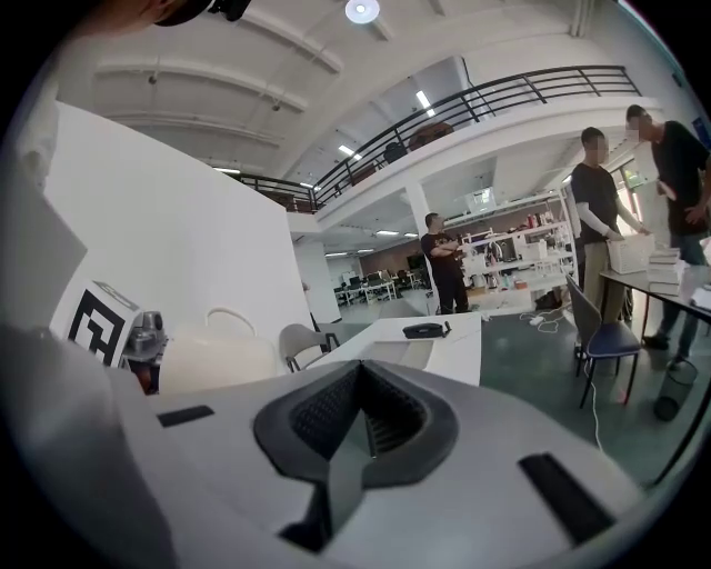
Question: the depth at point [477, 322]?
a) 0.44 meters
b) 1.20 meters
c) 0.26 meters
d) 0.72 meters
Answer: d) 0.72 meters

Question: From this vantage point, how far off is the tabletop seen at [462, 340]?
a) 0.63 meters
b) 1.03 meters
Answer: a) 0.63 meters

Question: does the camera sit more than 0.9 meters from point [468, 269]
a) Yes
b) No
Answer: a) Yes

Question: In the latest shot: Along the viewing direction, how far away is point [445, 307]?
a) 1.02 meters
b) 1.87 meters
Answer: b) 1.87 meters

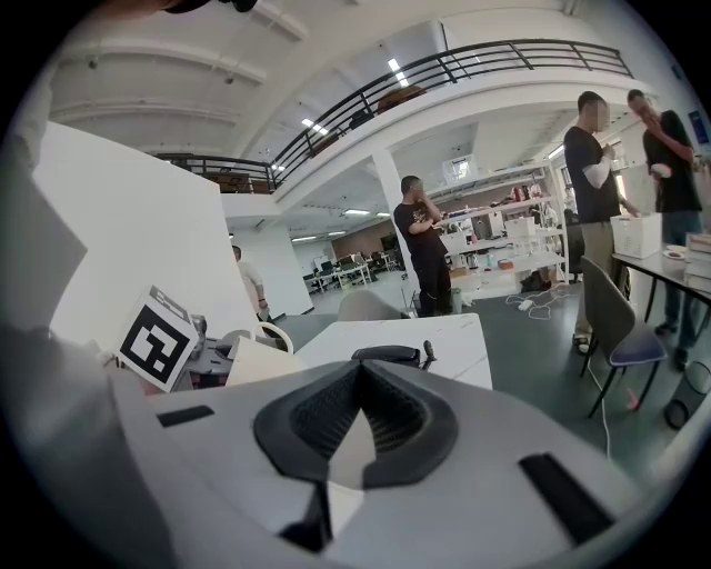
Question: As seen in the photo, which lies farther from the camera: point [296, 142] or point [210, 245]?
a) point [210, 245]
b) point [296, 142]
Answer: b) point [296, 142]

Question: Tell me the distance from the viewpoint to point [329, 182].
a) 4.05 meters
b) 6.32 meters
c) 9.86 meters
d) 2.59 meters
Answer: d) 2.59 meters

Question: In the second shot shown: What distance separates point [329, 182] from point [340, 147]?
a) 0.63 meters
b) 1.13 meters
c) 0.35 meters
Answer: a) 0.63 meters

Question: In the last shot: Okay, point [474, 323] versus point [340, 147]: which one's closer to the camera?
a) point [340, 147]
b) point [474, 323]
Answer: b) point [474, 323]

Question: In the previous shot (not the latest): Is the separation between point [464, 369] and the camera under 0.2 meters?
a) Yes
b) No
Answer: b) No

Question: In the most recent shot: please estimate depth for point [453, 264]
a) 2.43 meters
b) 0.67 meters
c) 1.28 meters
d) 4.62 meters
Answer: a) 2.43 meters

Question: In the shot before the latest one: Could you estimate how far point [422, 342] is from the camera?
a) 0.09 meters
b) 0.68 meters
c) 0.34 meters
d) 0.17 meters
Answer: b) 0.68 meters

